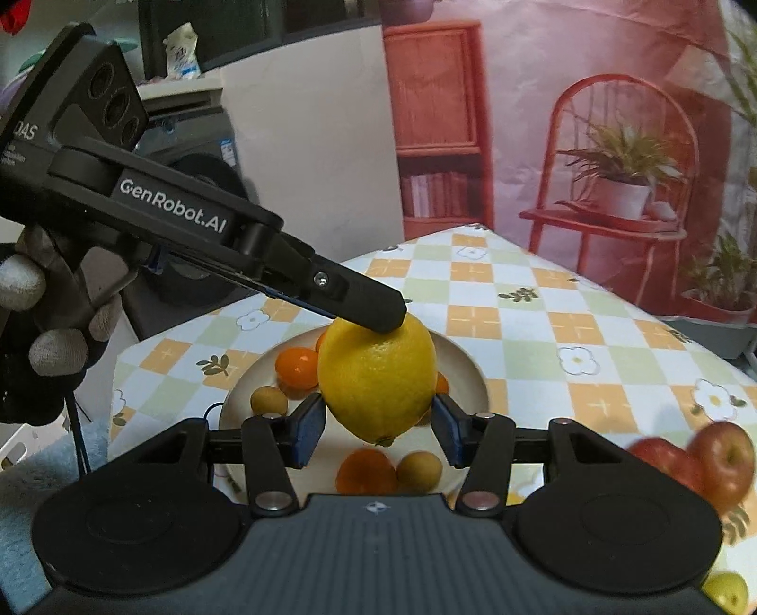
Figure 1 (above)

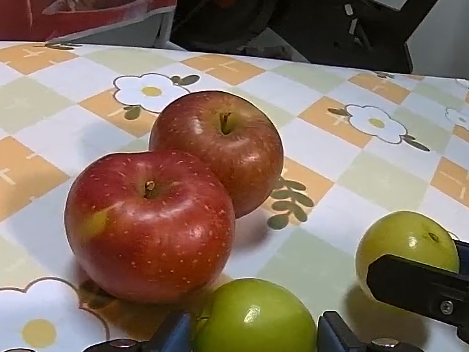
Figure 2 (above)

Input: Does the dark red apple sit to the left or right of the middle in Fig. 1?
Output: Right
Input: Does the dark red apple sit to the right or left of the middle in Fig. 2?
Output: Left
